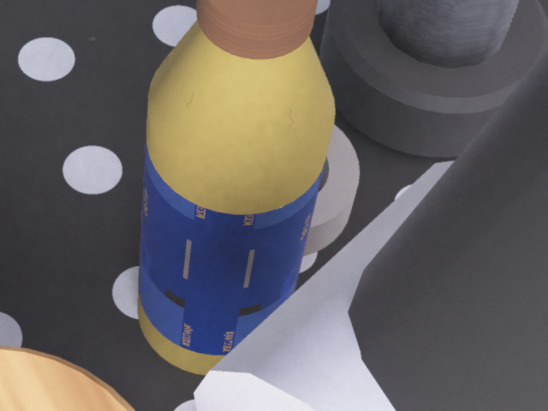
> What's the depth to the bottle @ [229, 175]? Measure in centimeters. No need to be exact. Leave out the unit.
37
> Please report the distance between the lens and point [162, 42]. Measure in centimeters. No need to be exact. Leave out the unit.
55
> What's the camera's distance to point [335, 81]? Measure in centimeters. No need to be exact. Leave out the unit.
52
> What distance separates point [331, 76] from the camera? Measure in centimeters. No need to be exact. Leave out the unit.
53
